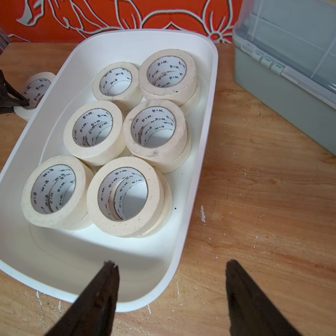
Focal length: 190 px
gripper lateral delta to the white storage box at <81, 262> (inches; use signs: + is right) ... -6
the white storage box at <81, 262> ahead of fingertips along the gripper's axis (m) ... 0.15
